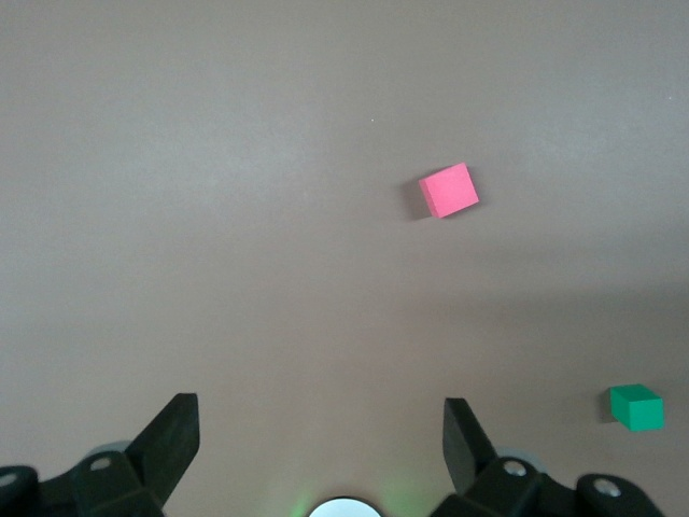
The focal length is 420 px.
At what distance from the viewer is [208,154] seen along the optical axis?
645 mm

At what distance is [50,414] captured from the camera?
728mm

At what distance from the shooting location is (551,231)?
25.25 inches

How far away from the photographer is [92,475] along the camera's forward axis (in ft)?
0.326

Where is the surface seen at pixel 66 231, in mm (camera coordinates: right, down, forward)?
(-459, -52, 674)

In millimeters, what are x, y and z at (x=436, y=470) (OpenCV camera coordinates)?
(153, 356, 714)

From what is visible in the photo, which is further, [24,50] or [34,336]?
[34,336]

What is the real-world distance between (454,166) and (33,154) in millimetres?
653

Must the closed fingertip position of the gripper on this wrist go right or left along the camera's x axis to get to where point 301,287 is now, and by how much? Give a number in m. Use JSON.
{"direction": "left", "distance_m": 0.063}

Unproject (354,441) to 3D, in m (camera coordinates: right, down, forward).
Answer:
(0.012, 0.304, 0.712)

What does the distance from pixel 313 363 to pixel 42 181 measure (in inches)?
20.71

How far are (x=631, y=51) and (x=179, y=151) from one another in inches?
26.95

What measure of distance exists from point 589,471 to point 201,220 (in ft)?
2.521

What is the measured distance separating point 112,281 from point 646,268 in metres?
0.855

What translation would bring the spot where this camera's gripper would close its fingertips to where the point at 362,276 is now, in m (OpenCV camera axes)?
(0.033, -0.041, 0.501)

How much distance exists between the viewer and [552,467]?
2.307ft

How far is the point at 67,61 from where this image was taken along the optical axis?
632 millimetres

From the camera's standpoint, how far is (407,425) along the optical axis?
2.306 feet

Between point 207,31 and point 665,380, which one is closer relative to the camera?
point 207,31

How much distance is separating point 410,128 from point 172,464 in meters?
0.582

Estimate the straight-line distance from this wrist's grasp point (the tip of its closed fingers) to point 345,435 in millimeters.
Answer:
594

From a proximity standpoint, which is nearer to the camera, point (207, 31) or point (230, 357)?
point (207, 31)

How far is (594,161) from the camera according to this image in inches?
24.47

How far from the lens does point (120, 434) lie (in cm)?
72.9

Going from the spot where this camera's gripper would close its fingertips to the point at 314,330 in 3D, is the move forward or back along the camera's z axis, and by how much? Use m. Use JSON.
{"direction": "forward", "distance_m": 0.519}
